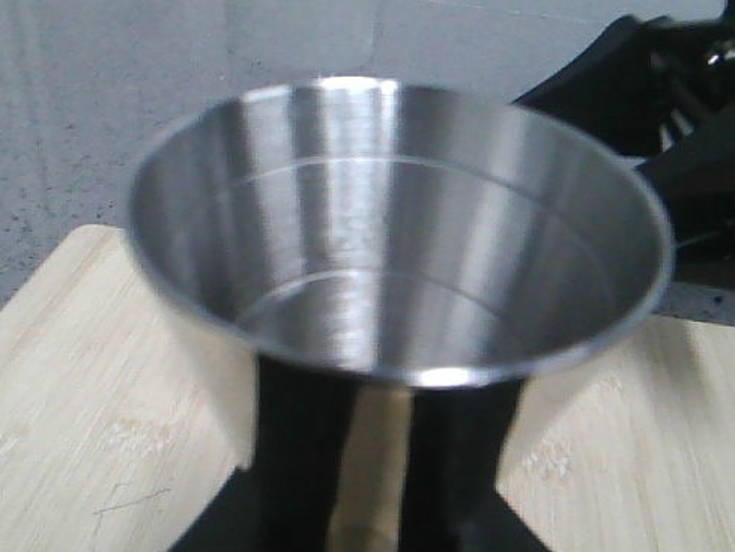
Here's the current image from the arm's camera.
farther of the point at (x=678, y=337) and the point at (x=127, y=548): The point at (x=678, y=337)
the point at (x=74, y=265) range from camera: 28.1 centimetres
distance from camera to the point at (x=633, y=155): 29.0 centimetres
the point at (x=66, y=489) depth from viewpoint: 20.8 centimetres
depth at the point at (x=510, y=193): 10.7 centimetres
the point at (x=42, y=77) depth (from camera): 45.7 centimetres
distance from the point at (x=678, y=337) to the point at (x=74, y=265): 23.4 centimetres
